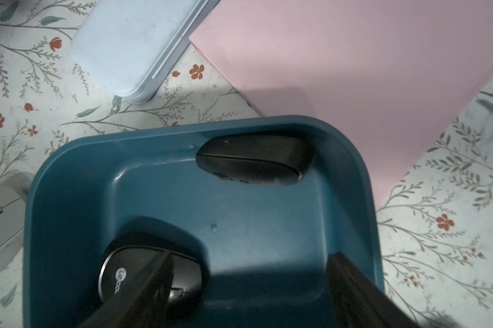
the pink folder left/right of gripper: right
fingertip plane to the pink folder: 14.8 centimeters
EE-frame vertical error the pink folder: 7.9 centimeters up
